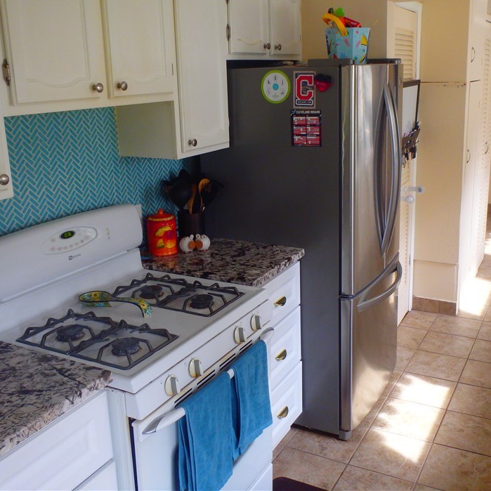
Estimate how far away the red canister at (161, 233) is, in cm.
263.3
